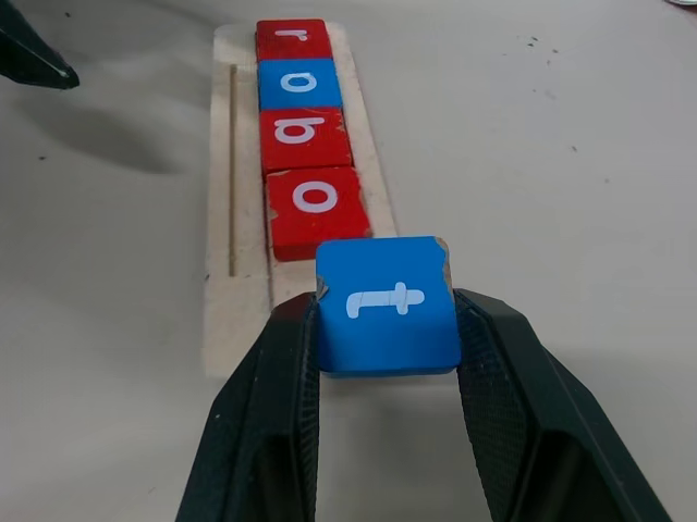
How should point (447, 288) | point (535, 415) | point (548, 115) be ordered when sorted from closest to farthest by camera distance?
point (535, 415)
point (447, 288)
point (548, 115)

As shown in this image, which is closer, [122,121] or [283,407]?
[283,407]

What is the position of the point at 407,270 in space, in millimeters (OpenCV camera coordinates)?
(15, 2, 97)

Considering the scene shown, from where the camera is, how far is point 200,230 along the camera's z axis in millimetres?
141

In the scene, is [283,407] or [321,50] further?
[321,50]

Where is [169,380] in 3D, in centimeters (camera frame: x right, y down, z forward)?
(-4.6, 3.2, 11.3)

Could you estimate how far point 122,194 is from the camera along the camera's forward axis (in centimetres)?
14.9

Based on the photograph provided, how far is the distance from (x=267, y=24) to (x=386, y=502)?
195 millimetres

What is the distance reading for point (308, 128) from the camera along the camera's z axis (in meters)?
0.158

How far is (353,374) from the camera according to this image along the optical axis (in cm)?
9.1

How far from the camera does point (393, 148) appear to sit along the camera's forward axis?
0.160 metres

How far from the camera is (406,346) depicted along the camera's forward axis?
0.293 feet

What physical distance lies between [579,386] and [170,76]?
191 millimetres

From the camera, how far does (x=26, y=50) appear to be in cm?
11.4

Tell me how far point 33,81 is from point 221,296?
0.262 feet

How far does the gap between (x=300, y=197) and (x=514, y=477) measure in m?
0.101

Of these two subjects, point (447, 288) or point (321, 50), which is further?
point (321, 50)

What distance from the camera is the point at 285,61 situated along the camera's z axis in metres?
0.180

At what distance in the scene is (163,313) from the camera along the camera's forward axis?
124mm

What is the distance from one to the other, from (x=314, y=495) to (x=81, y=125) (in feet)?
0.542

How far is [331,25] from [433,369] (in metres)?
0.179

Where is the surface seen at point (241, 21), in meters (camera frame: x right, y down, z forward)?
(-0.050, -0.117, 0.207)

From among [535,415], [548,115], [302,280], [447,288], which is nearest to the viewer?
[535,415]
